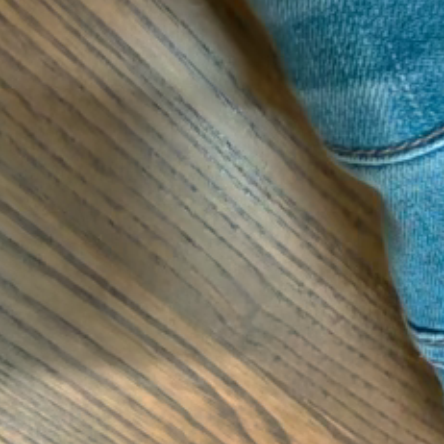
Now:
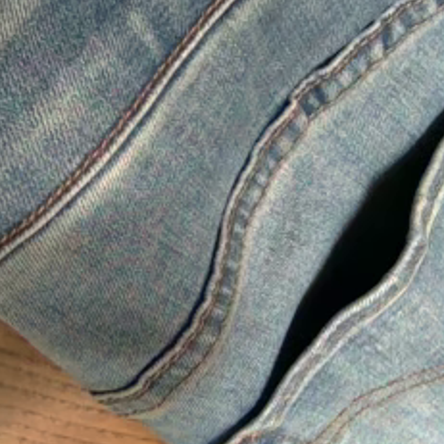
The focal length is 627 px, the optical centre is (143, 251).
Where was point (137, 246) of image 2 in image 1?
out of view
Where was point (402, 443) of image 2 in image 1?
out of view
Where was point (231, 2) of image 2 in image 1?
out of view
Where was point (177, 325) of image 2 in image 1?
out of view
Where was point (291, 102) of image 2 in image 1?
out of view
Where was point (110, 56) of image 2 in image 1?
out of view
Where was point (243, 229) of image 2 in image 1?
out of view
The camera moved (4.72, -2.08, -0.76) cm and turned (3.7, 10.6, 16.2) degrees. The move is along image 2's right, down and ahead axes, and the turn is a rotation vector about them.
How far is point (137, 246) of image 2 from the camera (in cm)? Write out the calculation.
In image 1: out of view, so can't triangulate
Estimated depth ≈ 11.8 cm
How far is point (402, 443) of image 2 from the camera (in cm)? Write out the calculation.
In image 1: out of view, so can't triangulate
Estimated depth ≈ 19.5 cm
